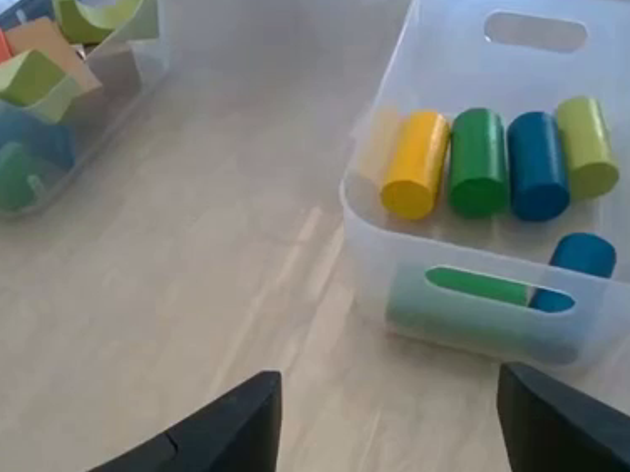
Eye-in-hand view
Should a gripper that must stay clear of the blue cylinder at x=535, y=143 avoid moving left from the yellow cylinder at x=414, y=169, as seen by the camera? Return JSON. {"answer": "no"}
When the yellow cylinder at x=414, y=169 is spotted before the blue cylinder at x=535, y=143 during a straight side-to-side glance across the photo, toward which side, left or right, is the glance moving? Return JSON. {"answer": "right"}
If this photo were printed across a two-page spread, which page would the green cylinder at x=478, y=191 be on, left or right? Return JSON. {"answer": "right"}
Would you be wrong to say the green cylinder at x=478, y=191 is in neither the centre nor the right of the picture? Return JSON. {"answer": "yes"}
